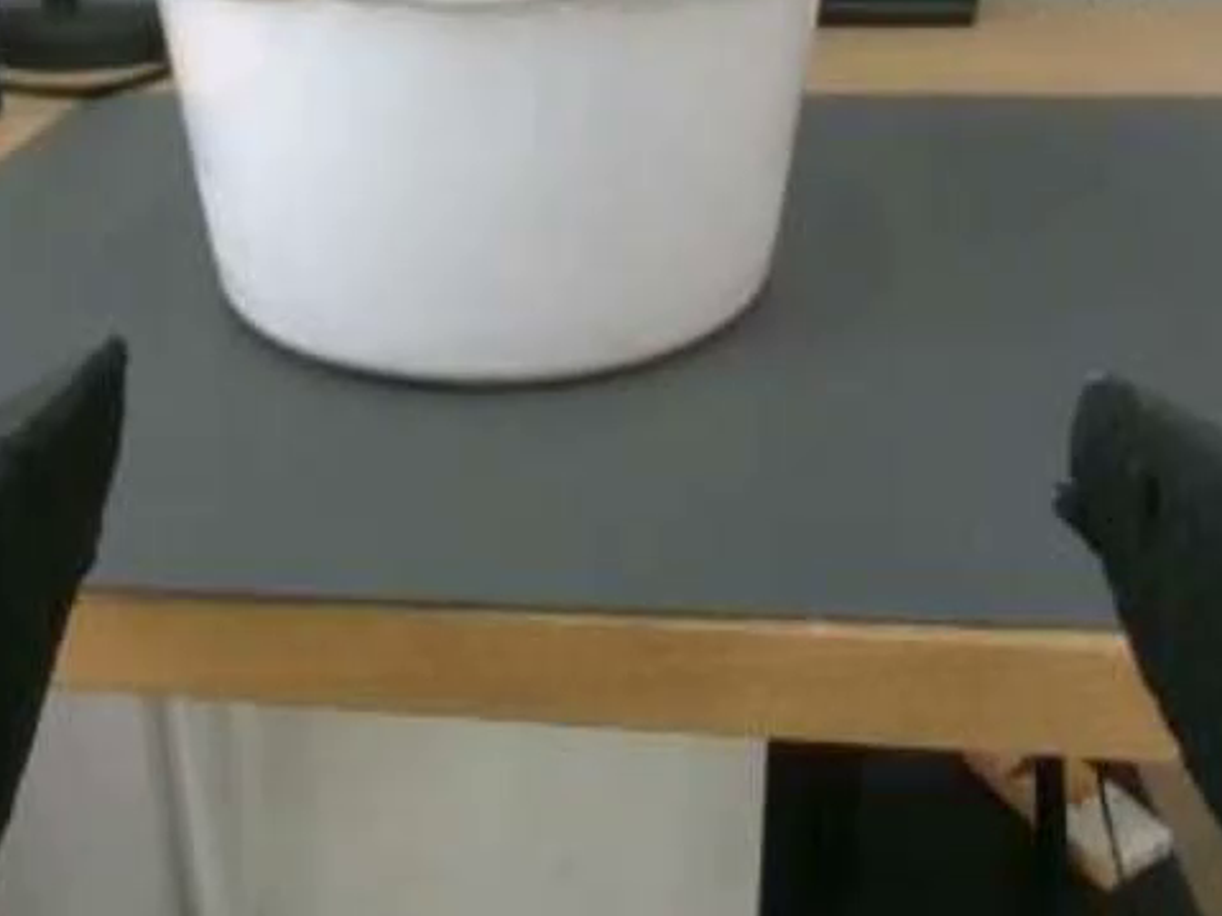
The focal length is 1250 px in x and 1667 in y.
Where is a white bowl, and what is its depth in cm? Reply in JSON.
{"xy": [496, 93], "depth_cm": 33.4}
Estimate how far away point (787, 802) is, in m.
1.17
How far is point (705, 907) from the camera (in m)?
1.15
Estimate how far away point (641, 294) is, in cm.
37.2
